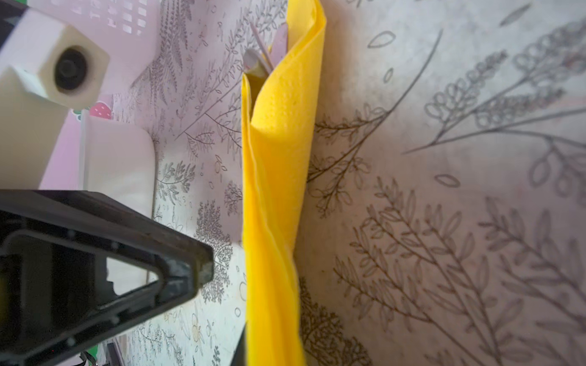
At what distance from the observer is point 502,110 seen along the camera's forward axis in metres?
0.068

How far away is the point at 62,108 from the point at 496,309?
188mm

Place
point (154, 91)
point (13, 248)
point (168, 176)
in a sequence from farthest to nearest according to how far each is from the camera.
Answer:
1. point (154, 91)
2. point (168, 176)
3. point (13, 248)

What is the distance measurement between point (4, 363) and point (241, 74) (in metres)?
0.150

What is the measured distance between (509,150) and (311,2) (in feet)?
0.261

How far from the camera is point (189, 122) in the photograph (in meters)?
0.219

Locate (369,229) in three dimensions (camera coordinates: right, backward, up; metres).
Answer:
(0.024, -0.093, -0.014)

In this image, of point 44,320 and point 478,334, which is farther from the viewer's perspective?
point 44,320

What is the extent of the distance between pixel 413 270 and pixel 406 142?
0.033 meters

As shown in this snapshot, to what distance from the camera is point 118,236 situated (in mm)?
102

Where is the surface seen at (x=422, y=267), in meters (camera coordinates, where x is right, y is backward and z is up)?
(0.034, -0.081, -0.021)

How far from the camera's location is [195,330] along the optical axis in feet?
0.659

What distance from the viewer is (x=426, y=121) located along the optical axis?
0.263 ft

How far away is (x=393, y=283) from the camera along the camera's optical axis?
8.7 cm

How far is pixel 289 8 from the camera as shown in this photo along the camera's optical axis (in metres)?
0.119

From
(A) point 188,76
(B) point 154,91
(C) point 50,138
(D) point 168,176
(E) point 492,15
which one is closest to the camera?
(E) point 492,15

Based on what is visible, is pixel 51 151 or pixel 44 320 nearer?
pixel 44 320

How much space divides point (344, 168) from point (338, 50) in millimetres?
40

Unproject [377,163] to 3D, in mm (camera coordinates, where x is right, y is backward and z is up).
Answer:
(26, -91, 6)

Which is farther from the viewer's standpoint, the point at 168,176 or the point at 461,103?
the point at 168,176

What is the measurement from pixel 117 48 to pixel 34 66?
0.171 m

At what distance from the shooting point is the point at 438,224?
78mm

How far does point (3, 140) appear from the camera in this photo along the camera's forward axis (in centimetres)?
11.3
